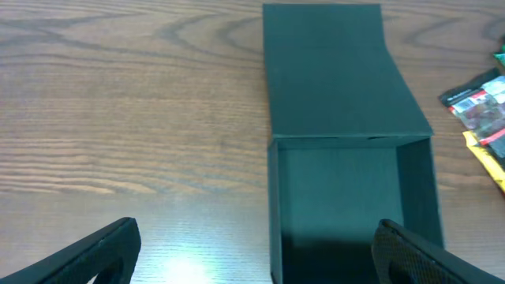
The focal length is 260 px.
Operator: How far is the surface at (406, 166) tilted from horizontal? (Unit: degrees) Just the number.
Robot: 90
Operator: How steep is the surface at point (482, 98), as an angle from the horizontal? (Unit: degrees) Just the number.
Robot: 16
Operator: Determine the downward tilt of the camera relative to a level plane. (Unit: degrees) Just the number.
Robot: 81
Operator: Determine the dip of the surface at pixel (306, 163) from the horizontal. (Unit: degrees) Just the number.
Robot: 0
